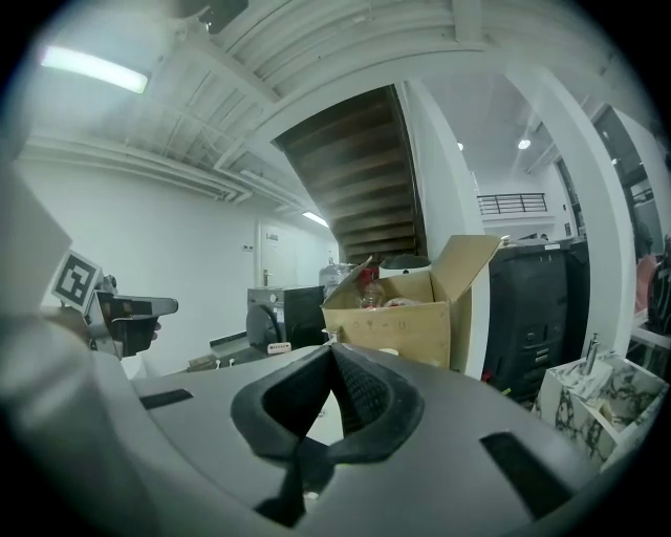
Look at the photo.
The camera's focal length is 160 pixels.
is pixel (200, 358) behind pixel (272, 259) depth-wise
Write 1 for yes and 0 for no. 0
Estimate how far from the lens pixel (299, 233) is. 3.77 metres.
Give me the range from the camera to pixel (356, 258). 2.82 metres.
What's the distance to pixel (418, 179) from the camera position? 1.74 metres.
From the camera's viewpoint, is pixel (411, 264) closer in than pixel (238, 234)? Write 1 for yes and 0 for no. 1
